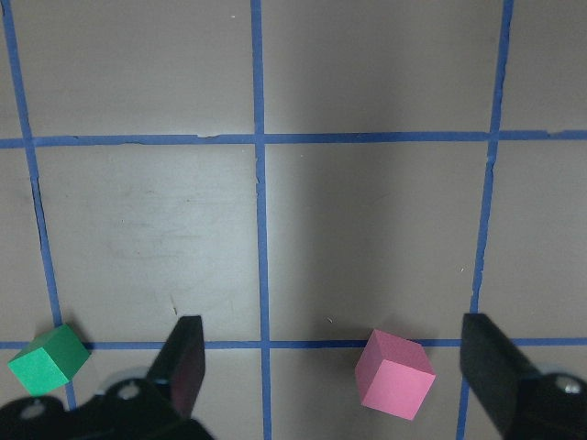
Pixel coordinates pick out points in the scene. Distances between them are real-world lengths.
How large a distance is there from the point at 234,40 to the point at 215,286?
0.255 m

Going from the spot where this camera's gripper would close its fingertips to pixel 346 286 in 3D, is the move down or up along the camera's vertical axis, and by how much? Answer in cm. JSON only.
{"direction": "down", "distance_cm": 3.6}

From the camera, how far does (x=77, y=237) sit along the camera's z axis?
460 millimetres

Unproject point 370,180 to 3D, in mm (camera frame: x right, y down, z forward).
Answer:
(72, -40, 445)

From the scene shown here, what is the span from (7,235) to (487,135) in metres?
0.514

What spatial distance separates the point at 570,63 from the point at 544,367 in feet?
1.107

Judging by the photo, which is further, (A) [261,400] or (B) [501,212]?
(A) [261,400]

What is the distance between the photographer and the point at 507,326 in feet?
1.602

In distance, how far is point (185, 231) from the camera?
458 mm

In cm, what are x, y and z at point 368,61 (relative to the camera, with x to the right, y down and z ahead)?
(6.5, -15.2, 41.5)

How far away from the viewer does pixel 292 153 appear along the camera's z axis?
437 mm

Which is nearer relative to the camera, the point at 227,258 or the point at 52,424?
the point at 52,424

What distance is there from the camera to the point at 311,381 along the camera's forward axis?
1.658 ft

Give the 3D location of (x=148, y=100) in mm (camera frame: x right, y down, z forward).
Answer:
(-151, -117, 423)

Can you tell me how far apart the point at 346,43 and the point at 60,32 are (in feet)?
0.893

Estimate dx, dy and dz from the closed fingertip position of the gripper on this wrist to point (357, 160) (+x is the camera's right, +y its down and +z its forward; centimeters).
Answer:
(4.6, -9.8, 28.0)

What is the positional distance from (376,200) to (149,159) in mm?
238

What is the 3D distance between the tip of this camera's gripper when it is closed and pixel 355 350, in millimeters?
358

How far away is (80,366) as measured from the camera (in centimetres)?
47.4

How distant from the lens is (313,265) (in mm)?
468

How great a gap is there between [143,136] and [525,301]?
44.9 centimetres

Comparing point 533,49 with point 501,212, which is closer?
point 533,49

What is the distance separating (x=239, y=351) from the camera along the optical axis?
49.5 cm

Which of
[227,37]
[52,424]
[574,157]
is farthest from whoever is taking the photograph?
[574,157]

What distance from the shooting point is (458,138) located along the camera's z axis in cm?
43.4

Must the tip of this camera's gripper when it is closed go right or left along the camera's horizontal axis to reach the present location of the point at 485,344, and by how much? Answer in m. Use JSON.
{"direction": "right", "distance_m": 0.042}

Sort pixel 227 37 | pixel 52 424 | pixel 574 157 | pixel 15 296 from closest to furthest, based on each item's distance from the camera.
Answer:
pixel 52 424 → pixel 227 37 → pixel 574 157 → pixel 15 296
